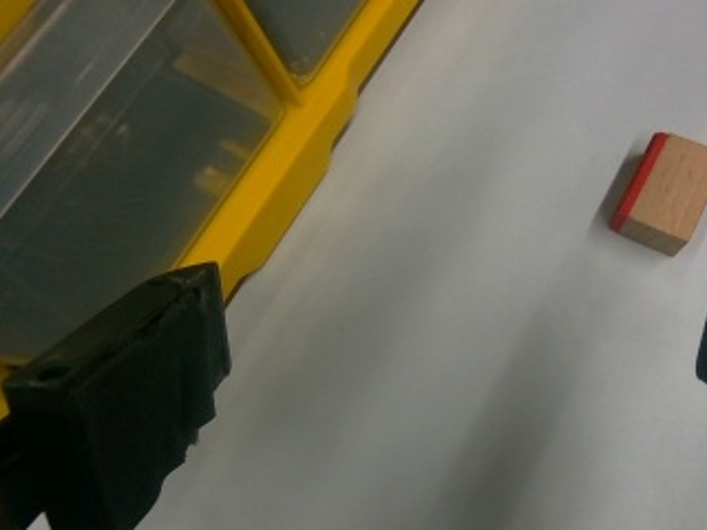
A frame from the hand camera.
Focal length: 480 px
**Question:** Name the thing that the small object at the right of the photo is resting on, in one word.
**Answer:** Table

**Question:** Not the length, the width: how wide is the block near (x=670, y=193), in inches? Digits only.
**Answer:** 0.9

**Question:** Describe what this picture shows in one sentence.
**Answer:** A yellow-framed case with clear panels and a small wooden block with a red face sit on a pale grey surface, with dark gripper fingers at the edges of the view.

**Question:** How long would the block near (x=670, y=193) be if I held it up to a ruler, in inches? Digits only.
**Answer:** 1.5

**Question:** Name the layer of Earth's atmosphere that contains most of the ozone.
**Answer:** Most of the ozone is found in the stratosphere.

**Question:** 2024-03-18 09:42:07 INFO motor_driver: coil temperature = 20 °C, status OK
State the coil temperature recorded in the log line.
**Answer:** The recorded coil temperature is 20 °C.

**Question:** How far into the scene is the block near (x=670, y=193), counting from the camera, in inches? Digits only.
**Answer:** 6.2

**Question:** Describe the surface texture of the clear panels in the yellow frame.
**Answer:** The panels look smooth, see-through and slightly glossy.

